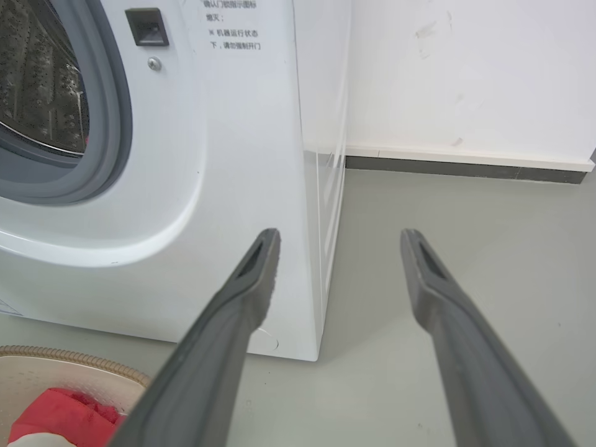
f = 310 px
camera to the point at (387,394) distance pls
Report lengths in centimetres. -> 46
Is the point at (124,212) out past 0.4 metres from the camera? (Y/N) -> N
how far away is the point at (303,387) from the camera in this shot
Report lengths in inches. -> 19
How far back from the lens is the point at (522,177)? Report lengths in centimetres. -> 78
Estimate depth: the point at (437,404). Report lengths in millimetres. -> 437
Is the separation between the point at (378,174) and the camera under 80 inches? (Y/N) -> Y
